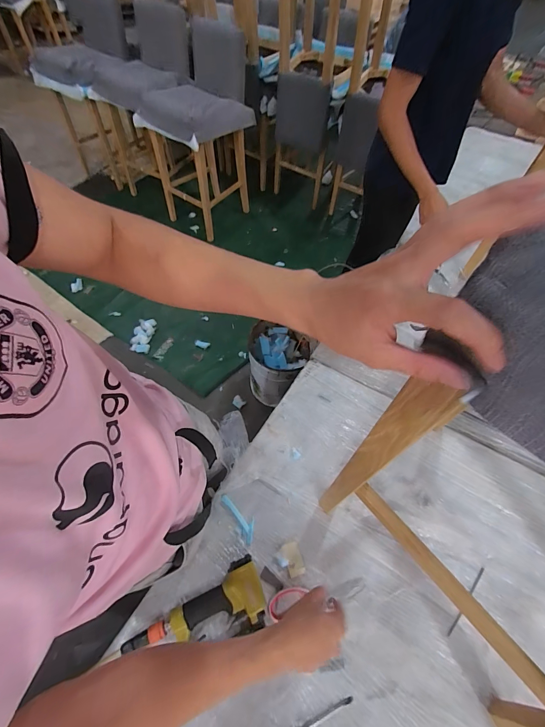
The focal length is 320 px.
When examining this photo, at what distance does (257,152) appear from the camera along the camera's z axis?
7.755ft

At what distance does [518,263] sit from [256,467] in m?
0.679

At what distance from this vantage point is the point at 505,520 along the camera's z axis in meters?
0.712

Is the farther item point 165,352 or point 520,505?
point 165,352

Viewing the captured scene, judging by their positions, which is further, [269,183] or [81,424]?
[269,183]

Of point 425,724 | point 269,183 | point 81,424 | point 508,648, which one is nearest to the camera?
point 81,424

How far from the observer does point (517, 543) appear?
685 mm

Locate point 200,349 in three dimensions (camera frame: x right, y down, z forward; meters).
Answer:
(-0.374, -0.070, 1.680)

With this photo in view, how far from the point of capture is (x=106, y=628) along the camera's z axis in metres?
0.600

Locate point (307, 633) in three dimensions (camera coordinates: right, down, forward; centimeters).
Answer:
(4.6, 35.0, 41.9)

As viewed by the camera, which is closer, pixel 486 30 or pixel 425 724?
pixel 425 724

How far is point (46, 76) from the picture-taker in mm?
1898

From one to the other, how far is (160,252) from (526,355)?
0.287 meters

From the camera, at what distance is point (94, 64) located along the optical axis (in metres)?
1.797

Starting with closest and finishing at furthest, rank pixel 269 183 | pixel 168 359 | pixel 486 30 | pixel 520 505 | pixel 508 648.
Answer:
1. pixel 508 648
2. pixel 520 505
3. pixel 486 30
4. pixel 168 359
5. pixel 269 183

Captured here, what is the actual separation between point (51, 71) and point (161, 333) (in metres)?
1.659

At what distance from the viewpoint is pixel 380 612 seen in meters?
0.619

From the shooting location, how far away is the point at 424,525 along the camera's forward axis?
2.269ft

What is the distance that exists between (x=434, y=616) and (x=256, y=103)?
253.9cm

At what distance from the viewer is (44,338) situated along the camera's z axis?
0.677 ft

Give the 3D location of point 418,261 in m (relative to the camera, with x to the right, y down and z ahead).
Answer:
(0.087, -0.061, 0.192)

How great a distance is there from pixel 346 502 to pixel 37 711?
1.866 feet

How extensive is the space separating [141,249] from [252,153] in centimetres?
251.8
